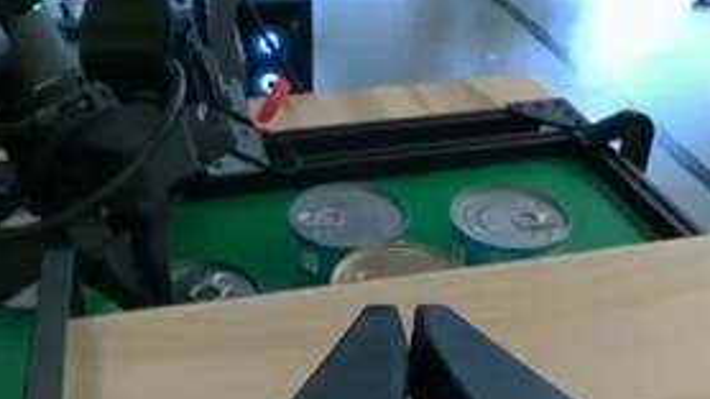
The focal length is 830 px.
- depth of the spot at pixel x=16, y=397: 48.7 centimeters
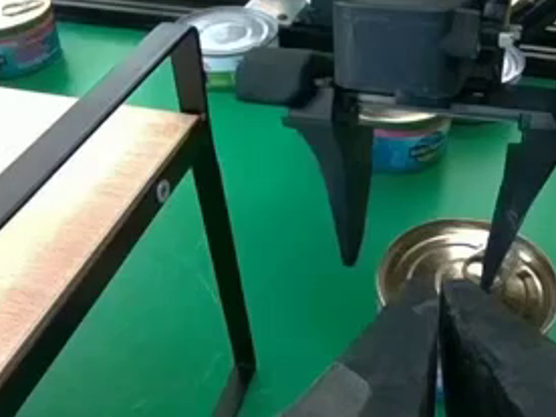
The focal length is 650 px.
- depth of the spot at pixel x=462, y=41: 21.5 centimeters
